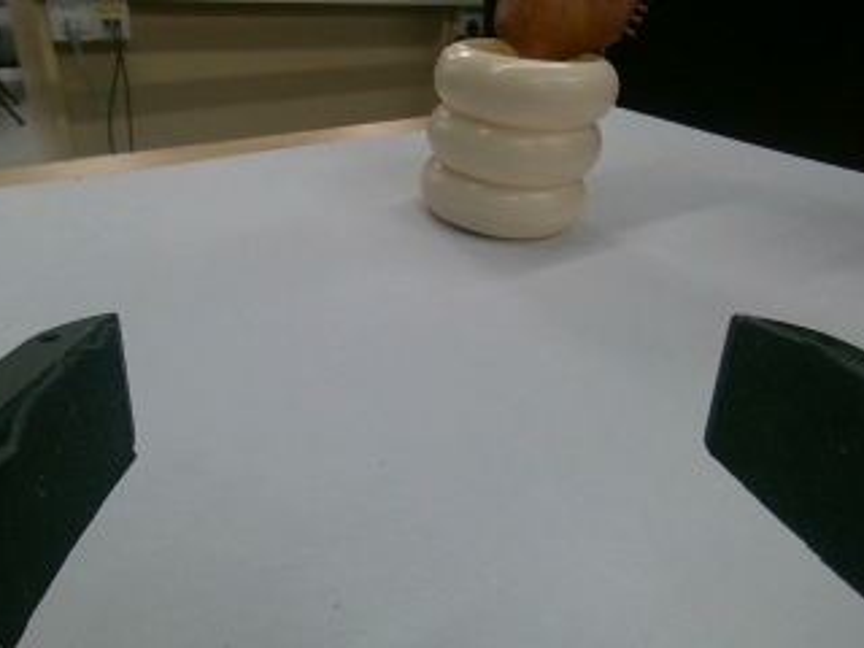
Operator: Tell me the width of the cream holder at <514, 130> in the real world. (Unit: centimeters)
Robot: 9.9 centimeters
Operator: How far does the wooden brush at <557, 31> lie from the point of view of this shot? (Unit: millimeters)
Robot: 326 millimeters
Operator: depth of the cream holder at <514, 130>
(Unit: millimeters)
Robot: 319 millimeters
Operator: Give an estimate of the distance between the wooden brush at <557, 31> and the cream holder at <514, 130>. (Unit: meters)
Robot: 0.065 meters
